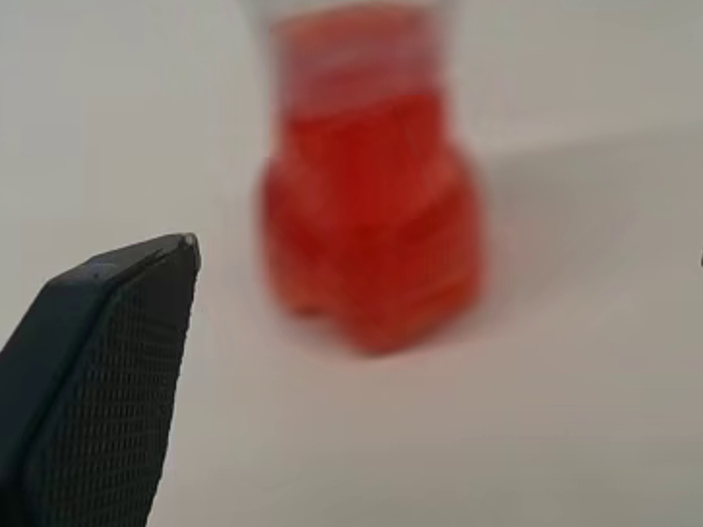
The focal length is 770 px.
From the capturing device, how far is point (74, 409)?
0.220 ft

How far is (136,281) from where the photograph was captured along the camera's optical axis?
8.1 centimetres

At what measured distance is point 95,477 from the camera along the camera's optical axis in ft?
0.234

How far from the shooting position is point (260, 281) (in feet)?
0.745

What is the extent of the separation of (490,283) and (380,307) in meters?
0.039

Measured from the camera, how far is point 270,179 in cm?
19.9

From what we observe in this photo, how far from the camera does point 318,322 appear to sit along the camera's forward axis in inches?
8.37

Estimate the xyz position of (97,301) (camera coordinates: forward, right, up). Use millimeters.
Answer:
(74, -24, -3)

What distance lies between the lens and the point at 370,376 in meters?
0.195

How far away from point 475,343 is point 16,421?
14.9 centimetres

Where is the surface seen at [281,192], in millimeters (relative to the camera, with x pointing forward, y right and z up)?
(194, -18, 18)

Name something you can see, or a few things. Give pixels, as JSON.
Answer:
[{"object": "bottle", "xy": [357, 111]}]

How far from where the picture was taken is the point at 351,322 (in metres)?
0.198
